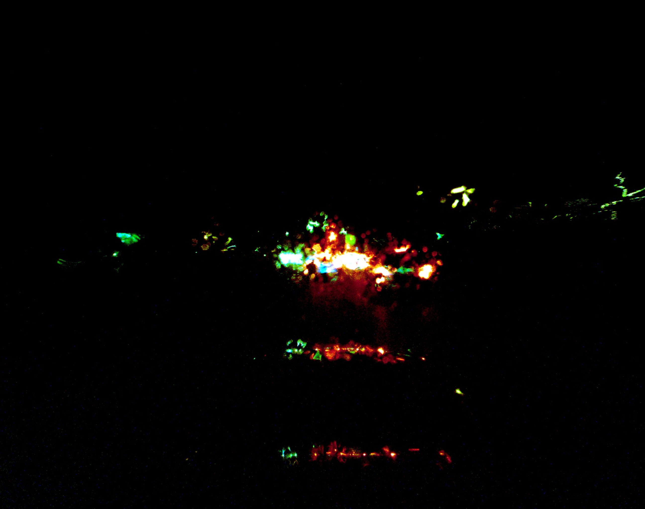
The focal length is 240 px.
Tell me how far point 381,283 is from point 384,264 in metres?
0.64

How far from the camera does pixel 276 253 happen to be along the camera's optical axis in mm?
53655

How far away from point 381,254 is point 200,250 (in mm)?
49194

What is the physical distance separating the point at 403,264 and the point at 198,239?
49.9 meters

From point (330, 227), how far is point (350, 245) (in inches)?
273

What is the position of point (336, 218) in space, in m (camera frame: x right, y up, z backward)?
(2.53, 8.66, -61.62)

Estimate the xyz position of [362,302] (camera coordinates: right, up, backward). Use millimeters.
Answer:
(1128, -1564, -7752)

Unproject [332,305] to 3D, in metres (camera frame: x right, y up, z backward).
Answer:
(0.17, -1.54, -7.24)

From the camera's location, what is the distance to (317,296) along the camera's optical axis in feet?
28.2

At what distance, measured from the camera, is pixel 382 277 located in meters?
8.18

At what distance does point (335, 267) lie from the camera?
14527mm

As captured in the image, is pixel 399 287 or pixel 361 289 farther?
pixel 361 289

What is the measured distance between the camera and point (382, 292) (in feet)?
26.9

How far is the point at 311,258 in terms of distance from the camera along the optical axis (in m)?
27.6

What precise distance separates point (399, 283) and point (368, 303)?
1456 mm

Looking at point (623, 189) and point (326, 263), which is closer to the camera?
point (326, 263)

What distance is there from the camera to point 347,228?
203ft

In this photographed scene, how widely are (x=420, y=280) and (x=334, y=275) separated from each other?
23.1ft

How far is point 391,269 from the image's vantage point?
8164 millimetres

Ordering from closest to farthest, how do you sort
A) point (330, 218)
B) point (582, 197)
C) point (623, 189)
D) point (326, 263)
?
point (326, 263)
point (623, 189)
point (582, 197)
point (330, 218)

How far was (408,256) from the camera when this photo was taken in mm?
8122

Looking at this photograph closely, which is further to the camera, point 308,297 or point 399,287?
point 308,297

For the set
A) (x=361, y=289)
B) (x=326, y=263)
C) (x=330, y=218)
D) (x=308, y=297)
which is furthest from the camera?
(x=330, y=218)
